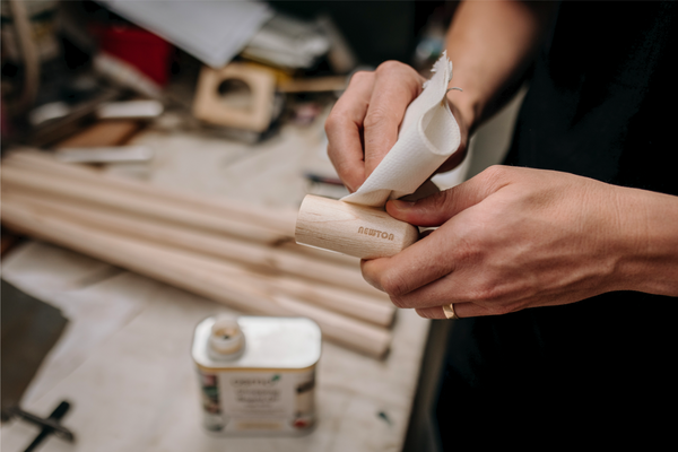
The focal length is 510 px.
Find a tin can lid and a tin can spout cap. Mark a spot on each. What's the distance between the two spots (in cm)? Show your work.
Tin can lid: at (262, 344), depth ≈ 38.1 cm
Tin can spout cap: at (226, 339), depth ≈ 36.1 cm
Offset in the image plane ≈ 2.4 cm
Depth offset = 38.1 - 36.1 = 2.0 cm
Total distance = √(offset in the image plane² + depth offset²) = √(2.4² + 2.0²) = 3.1 cm
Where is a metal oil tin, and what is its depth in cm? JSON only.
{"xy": [257, 373], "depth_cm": 37.1}
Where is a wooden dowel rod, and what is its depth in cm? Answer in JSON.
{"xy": [158, 193], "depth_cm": 56.7}
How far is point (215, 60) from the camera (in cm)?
77.9
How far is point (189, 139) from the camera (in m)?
0.756
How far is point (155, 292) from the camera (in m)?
0.522
